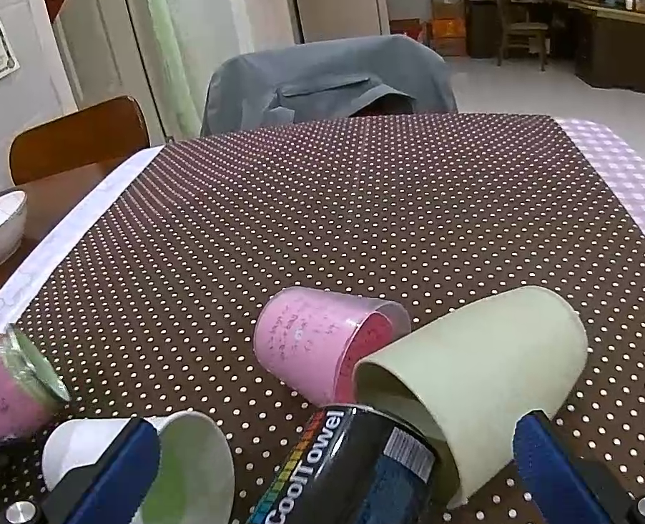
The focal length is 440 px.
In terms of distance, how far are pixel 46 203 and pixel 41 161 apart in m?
0.399

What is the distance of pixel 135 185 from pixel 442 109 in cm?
61.8

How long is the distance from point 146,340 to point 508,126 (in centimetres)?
55.6

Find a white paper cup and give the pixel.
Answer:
(164, 482)

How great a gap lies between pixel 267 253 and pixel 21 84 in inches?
51.43

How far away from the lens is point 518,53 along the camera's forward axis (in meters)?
4.036

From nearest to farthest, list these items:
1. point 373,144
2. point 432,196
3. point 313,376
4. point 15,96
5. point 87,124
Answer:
point 313,376 < point 432,196 < point 373,144 < point 87,124 < point 15,96

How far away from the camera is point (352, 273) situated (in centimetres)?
35.5

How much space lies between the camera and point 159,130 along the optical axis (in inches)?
95.51

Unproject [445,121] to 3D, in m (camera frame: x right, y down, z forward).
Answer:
(0.181, -0.212, 0.620)

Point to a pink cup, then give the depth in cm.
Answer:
(321, 345), 22.7 cm

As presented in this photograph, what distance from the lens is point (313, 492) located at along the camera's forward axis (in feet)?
0.490

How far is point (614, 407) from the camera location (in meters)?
0.213

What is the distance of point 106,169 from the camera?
68.7 centimetres

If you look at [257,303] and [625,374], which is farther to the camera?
[257,303]

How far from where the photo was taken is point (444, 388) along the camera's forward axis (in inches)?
6.71

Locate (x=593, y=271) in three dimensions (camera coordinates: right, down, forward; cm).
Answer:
(22.2, 0.3, 31.5)

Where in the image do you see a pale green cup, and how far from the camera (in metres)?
(485, 374), 0.180 metres

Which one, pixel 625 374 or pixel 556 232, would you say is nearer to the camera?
pixel 625 374

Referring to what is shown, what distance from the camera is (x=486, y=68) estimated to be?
153.27 inches
